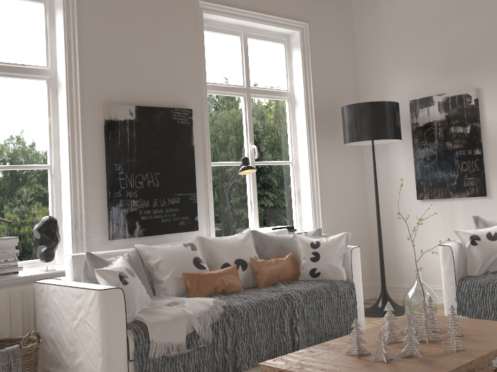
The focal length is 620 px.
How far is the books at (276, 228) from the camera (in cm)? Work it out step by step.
Edge pixels: (258, 230), (295, 230)
Real span ≈ 31.4 cm
Span in the image = 295 - 258 = 37 px
Distance = focal length × real span / span in the image = 620 × 31.4 / 37 = 526.2 cm
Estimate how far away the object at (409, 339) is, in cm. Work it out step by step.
Edge pixels: (411, 315), (419, 357)
Real span ≈ 18.3 cm
Span in the image = √((419 - 411)² + (357 - 315)²) = 43 px
Distance = focal length × real span / span in the image = 620 × 18.3 / 43 = 263.9 cm
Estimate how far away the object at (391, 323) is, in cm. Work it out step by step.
Edge pixels: (388, 301), (402, 342)
Real span ≈ 20.7 cm
Span in the image = √((402 - 388)² + (342 - 301)²) = 43 px
Distance = focal length × real span / span in the image = 620 × 20.7 / 43 = 298.5 cm
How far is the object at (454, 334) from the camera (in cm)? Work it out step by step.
Edge pixels: (452, 317), (450, 351)
Real span ≈ 14.8 cm
Span in the image = √((452 - 450)² + (351 - 317)²) = 34 px
Distance = focal length × real span / span in the image = 620 × 14.8 / 34 = 269.9 cm
